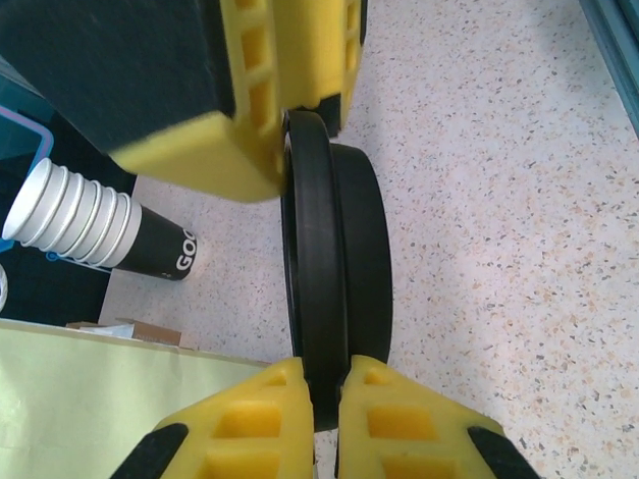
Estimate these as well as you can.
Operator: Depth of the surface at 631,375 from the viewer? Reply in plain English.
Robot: The surface at 631,375 is at a depth of 7.9 inches.
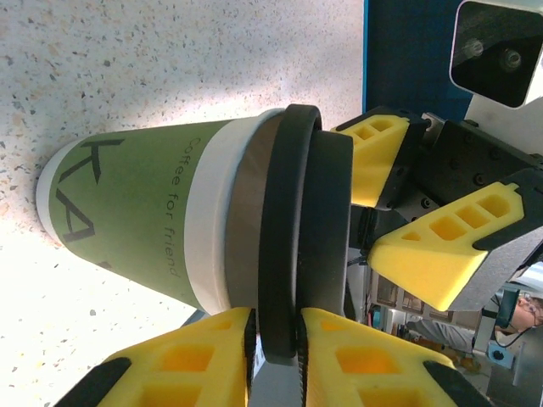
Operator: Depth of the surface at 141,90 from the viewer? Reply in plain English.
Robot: The surface at 141,90 is at a depth of 7.7 inches.
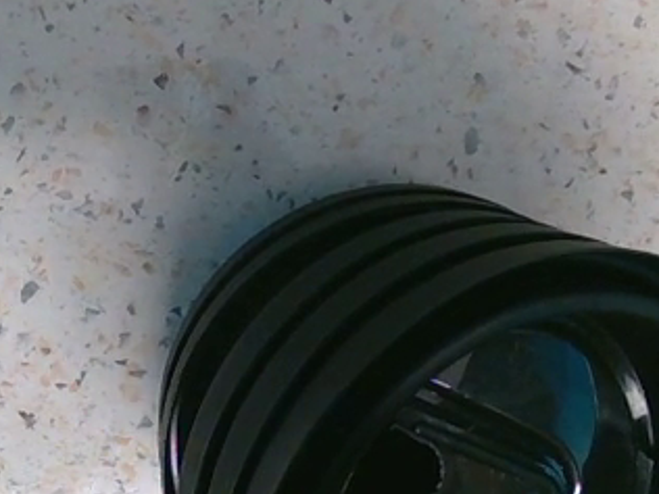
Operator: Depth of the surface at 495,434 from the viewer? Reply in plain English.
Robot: The surface at 495,434 is at a depth of 4.9 inches.
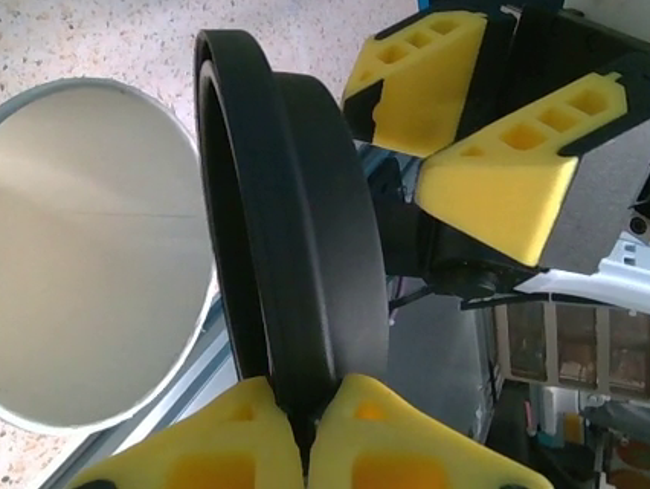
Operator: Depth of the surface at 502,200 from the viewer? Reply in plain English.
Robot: The surface at 502,200 is at a depth of 6.3 inches.
